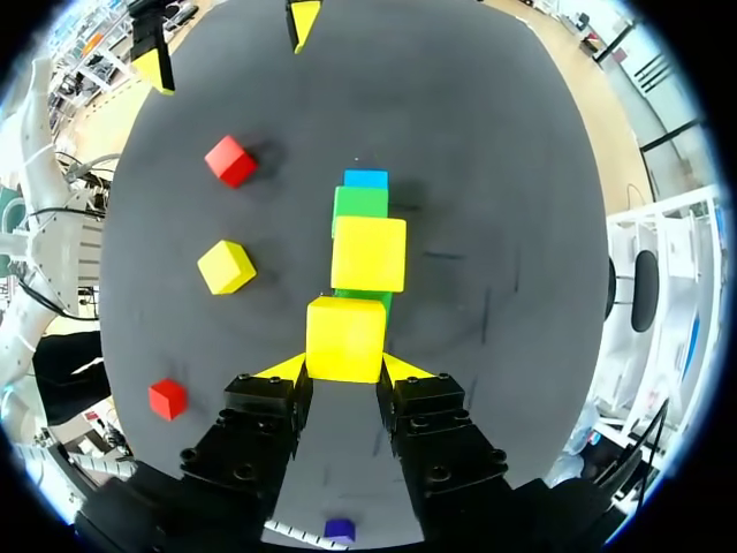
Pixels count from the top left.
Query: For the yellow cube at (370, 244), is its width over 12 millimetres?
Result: Yes.
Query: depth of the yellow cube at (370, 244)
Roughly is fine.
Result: I'd say 10 centimetres.
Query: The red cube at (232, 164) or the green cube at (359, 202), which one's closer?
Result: the green cube
